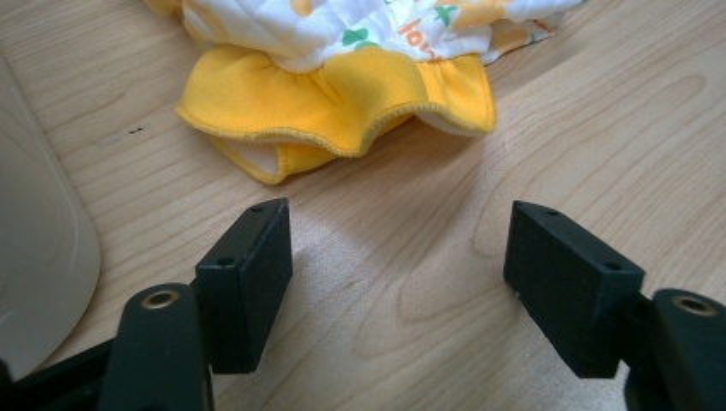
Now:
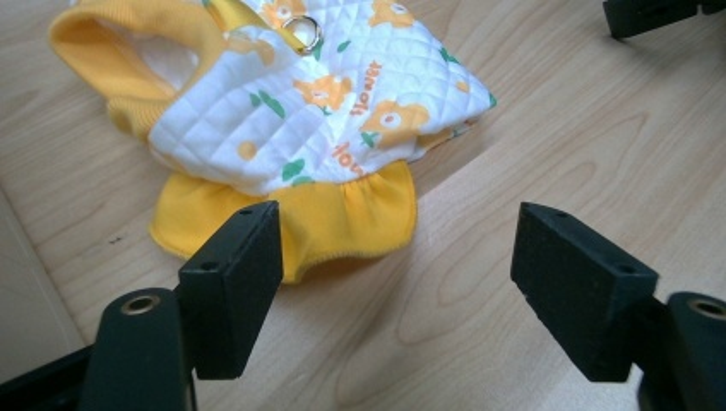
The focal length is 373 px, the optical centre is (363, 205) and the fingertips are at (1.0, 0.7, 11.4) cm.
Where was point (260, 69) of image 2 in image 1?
out of view
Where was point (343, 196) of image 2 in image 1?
[415, 67]
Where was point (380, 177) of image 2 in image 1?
[453, 66]
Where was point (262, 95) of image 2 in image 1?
out of view
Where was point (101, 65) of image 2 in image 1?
out of view
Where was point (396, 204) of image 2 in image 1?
[471, 99]
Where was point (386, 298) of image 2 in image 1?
[457, 205]
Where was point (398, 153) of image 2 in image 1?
[472, 44]
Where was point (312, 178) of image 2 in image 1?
[378, 45]
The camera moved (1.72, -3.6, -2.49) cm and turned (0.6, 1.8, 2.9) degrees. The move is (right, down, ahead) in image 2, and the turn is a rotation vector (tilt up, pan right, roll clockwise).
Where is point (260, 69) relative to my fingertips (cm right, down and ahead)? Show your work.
Same point in image 1: out of view, so can't triangulate
Depth: about 15.2 cm
Right of the camera = (x - centre x) * depth / focal length = (260 - 363) * 15.2 / 373 = -4.2 cm
Down from the camera = (y - centre y) * depth / focal length = (69 - 205) * 15.2 / 373 = -5.5 cm
From the fingertips = (right, down, depth) - fingertips = (-4.2, -5.5, 15.2) - (1.0, 0.7, 11.4) = (-5.2, -6.2, 3.8) cm
Between the fingers? no
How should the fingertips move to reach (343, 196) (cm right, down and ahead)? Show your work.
Same point in image 1: (415, 67)
Lens distortion: small
With the camera's turn undone = (415, 67) rotated by (-0.6, -1.8, -2.9) degrees = (396, 70)
Disparity in y = 70 - 196 = -126 px
Pixels from centre = 70 - 205 = -135 px
Depth = (focal length * move down - pixels from centre * move ahead) / disparity = (373 * (-3.6) - (-135) * (-2.49)) / (-126) = (-1342.8 - 336.15) / (-126) = -1678.95 / (-126) = 13.3 cm
Right of the camera = (x - centre x) * depth / focal length = (343 - 363) * 13.3 / 373 = -0.7 cm
Down from the camera = (y - centre y) * depth / focal length = (196 - 205) * 13.3 / 373 = -0.3 cm
From the fingertips = (right, down, depth) - fingertips = (-0.7, -0.3, 13.3) - (1.0, 0.7, 11.4) = (-1.7, -1.0, 1.9) cm
Between the fingers? no
